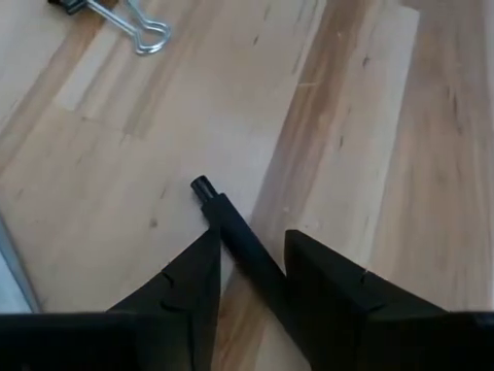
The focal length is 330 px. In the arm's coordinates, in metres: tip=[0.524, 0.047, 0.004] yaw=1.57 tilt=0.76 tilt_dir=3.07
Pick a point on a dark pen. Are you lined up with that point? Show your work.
Dark pen: pixel (235, 239)
Where the gripper would land if lowered vertically: (257, 242)
Offset right in the image: about -0.007 m
Offset up in the image: about 0.001 m
Image right, in the arm's axes = (cos(yaw), sin(yaw)) = (cos(1.57), sin(1.57)) = (0.001, 1.000)
Image up, in the arm's axes = (-sin(yaw), cos(yaw)) = (-1.000, 0.001)
Move = offset right * image right + offset up * image up = -0.007 * (0.001, 1.000) + 0.001 * (-1.000, 0.001) = (-0.001, -0.007) m
Target = tip + move = (0.524, 0.047) + (-0.001, -0.007) = (0.523, 0.040) m
Length of the move = sqrt((-0.001)^2 + (-0.007)^2) = 0.007 m
Lined up (within 0.02 m)? 0.007 < 0.02, so yes
